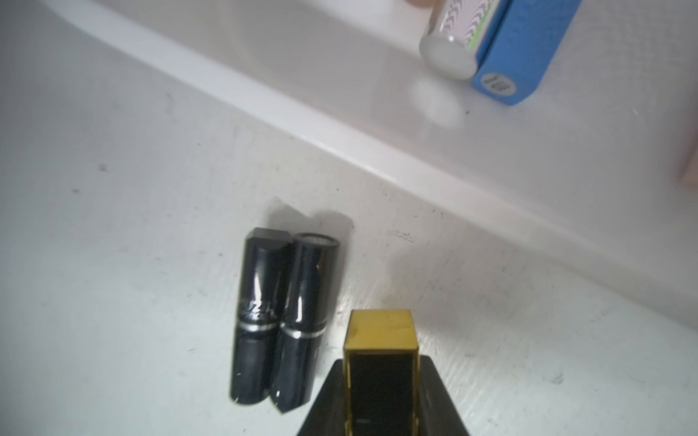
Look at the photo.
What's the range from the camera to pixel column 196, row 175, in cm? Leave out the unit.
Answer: 11.7
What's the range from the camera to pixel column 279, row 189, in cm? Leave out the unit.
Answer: 11.5
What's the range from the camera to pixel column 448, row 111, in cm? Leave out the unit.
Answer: 10.4
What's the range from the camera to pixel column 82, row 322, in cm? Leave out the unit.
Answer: 13.4
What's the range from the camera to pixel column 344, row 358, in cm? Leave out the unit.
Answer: 8.1
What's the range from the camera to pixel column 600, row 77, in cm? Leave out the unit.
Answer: 9.7
